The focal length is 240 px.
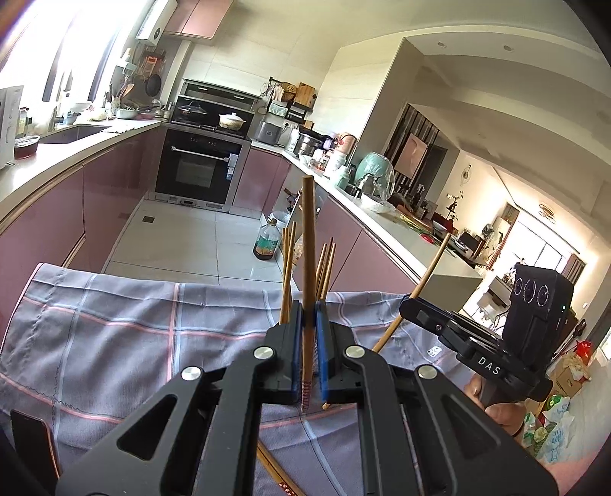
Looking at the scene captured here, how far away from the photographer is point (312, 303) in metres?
0.116

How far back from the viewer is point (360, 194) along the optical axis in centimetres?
138.4

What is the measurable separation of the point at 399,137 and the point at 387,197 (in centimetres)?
217.5

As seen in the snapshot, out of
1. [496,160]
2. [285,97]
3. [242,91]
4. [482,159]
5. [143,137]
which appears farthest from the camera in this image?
[482,159]

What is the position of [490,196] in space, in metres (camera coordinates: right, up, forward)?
(4.657, 1.280, 4.507)

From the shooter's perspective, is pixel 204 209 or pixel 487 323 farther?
pixel 487 323

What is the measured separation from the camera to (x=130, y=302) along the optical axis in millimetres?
289

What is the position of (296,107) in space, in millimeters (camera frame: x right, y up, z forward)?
(-120, 1660, 2440)

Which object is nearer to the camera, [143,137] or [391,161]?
[143,137]

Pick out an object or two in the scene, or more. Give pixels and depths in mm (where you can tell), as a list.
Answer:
- brown chopstick (307,244): 115 mm
- checked cloth (115,343)
- phone (34,443)

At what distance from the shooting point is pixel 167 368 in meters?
0.240

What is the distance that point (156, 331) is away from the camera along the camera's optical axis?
0.281 meters

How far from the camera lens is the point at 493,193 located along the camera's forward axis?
4.492 metres

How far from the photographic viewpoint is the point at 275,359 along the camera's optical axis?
7.9 centimetres

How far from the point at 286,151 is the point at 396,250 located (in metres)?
1.762

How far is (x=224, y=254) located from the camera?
1772 mm

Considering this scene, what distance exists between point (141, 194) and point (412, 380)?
2.370m

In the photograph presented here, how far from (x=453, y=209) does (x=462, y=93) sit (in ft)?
9.827
